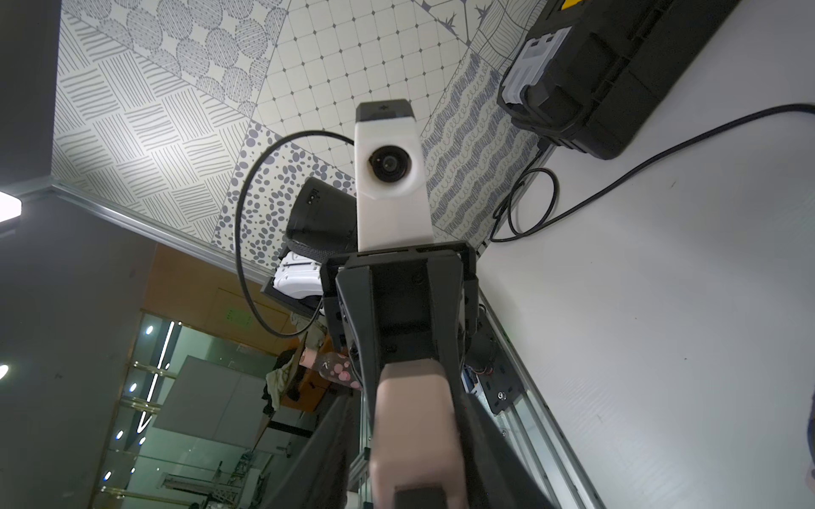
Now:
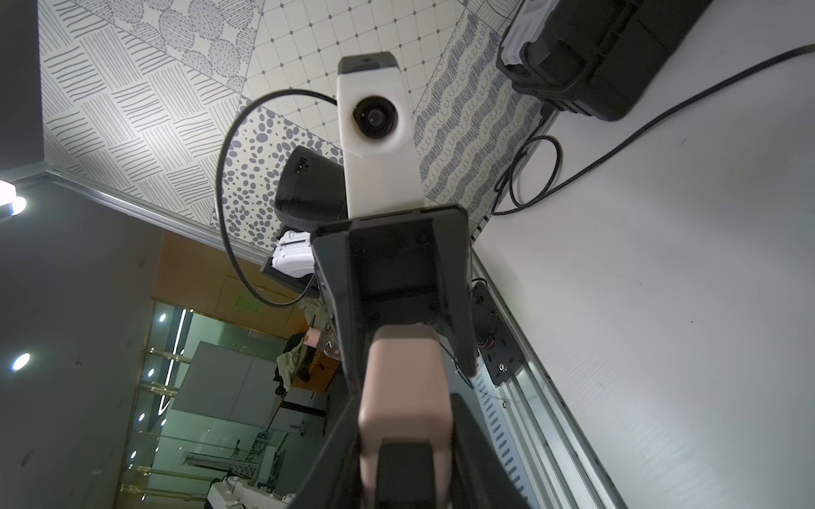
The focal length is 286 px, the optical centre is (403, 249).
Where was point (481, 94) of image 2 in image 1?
[481, 126]
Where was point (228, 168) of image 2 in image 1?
[234, 188]
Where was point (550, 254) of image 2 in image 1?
[548, 283]
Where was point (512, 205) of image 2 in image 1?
[510, 233]
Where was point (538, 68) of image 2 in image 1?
[538, 110]
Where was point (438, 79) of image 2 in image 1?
[441, 111]
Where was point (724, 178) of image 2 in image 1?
[712, 222]
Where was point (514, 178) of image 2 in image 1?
[513, 207]
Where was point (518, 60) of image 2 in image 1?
[519, 100]
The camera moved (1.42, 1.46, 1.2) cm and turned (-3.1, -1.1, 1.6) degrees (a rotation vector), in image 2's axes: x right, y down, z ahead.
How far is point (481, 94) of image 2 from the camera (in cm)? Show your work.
Match in image 1: (481, 126)
Lens distortion: small, but non-square pixels can throw off triangulation
Estimated depth ≈ 64.9 cm
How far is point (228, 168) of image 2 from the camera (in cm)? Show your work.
Match in image 1: (234, 188)
Lens distortion: small
Corrected for the turn = (234, 188) rotated by (3.1, 1.1, -1.6) degrees = (237, 177)
Parallax in x = 237 - 228 = 9 px, too small to triangulate
Estimated depth ≈ 66.5 cm
